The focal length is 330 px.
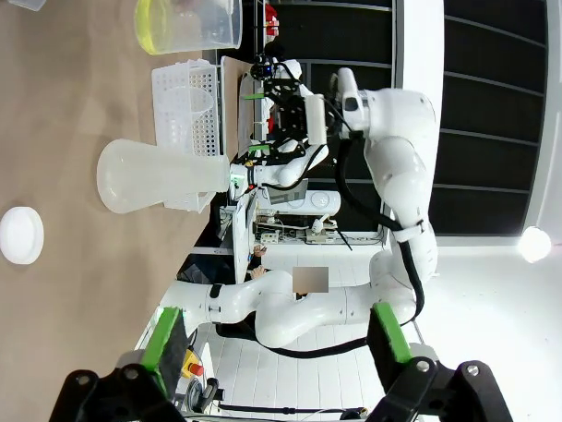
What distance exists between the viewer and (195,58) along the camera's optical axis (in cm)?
77.3

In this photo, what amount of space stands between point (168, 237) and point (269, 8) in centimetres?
380.6

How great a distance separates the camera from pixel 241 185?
1993 millimetres

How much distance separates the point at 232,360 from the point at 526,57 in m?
5.91

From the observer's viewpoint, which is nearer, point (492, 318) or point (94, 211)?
point (94, 211)

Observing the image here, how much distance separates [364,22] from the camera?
3.85 m

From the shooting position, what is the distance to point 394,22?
380.5cm

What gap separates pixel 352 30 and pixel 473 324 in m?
4.01

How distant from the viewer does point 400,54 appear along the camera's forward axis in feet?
12.72

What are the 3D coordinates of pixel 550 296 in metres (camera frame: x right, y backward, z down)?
(3.930, -3.599, 1.212)

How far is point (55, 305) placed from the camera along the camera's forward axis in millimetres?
291

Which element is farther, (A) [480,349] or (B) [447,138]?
(B) [447,138]

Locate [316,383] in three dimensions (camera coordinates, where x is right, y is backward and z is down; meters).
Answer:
(0.345, -2.860, 1.631)

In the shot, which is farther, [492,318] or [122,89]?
[492,318]

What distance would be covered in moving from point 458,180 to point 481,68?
70.30 inches

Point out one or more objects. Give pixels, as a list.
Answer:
- liquid (154,20)

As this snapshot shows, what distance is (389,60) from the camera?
4.08 m

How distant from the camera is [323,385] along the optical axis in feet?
9.30
